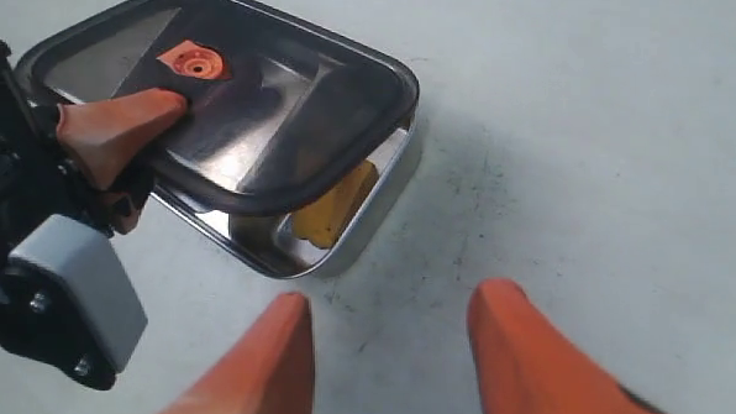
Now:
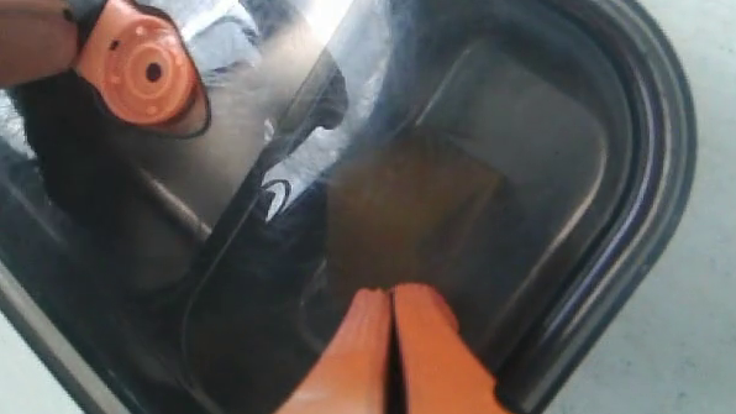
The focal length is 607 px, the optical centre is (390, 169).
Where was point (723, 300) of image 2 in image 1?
[437, 237]
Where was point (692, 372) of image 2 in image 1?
[426, 268]
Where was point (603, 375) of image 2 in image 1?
[392, 276]
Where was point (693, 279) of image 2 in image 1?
[426, 230]
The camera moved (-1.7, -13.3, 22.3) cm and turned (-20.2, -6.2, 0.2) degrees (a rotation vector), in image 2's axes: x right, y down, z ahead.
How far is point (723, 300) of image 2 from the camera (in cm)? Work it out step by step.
In image 1: (437, 237)
Lens distortion: small
With the camera's turn undone = (437, 237) rotated by (20.2, 6.2, -0.2) degrees = (506, 19)
Disparity in y = 19 - 300 = -281 px
Pixels from centre = 19 - 169 = -150 px
Depth = (focal length · move down - pixels from centre · move ahead) / disparity = (607 · (-13.3) - (-150) · 22.3) / (-281) = (-8073.1 - (-3345)) / (-281) = -4728.1 / (-281) = 16.8 cm
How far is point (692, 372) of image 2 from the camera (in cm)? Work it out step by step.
In image 1: (426, 268)
Lens distortion: small
With the camera's turn undone = (426, 268) rotated by (20.2, 6.2, -0.2) degrees = (494, 51)
Disparity in y = 51 - 372 = -321 px
Pixels from centre = 51 - 169 = -118 px
Depth = (focal length · move down - pixels from centre · move ahead) / disparity = (607 · (-13.3) - (-118) · 22.3) / (-321) = (-8073.1 - (-2631.4)) / (-321) = -5441.7 / (-321) = 17.0 cm
